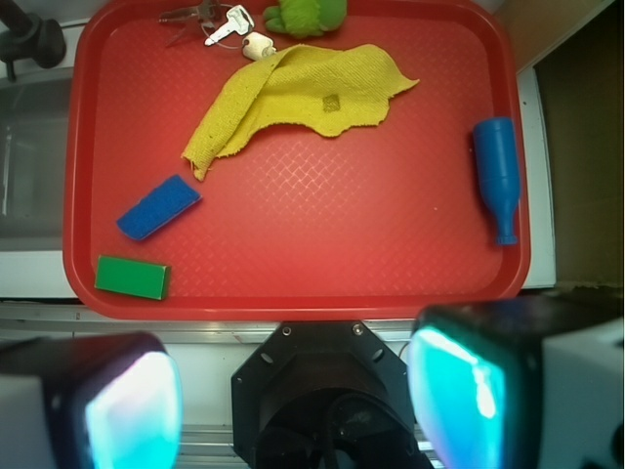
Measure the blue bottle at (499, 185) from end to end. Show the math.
True size: about 12.1 cm
Opposite edges: (491, 119), (507, 245)
Size in pixels = sqrt((507 - 491)^2 + (245 - 119)^2) = 127 px
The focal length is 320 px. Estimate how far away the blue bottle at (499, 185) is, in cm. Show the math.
Distance = focal length * true size / size in pixels = 320 * 12.1 / 127 = 30.5 cm
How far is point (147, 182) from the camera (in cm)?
31.4
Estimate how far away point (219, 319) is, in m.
0.29
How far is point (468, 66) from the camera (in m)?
0.33
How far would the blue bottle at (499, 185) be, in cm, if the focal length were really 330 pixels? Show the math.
Distance = focal length * true size / size in pixels = 330 * 12.1 / 127 = 31.4 cm
